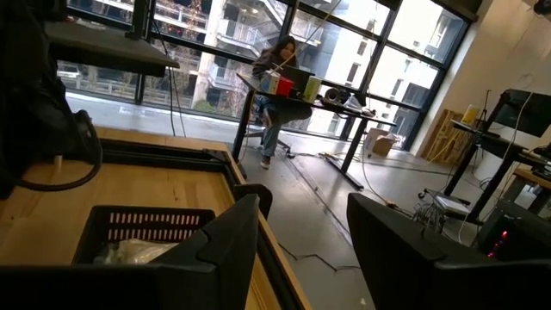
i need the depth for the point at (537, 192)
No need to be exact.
Approximately 269 centimetres.
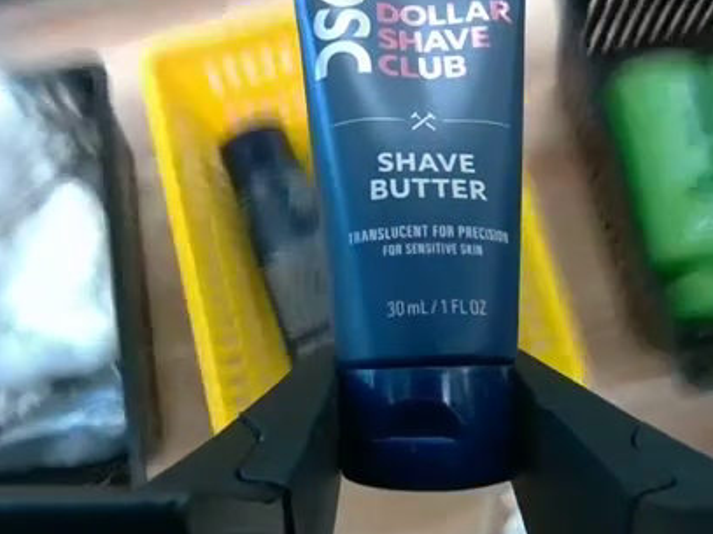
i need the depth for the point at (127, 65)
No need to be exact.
Approximately 26 centimetres.
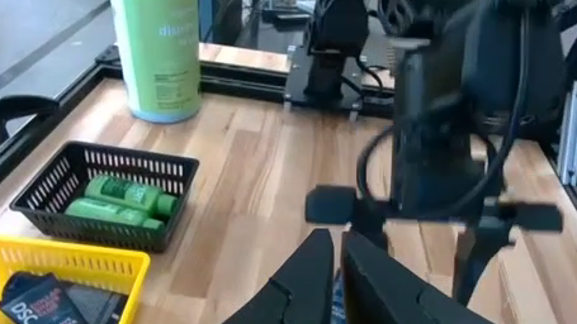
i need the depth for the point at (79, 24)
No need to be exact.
Approximately 295 centimetres.
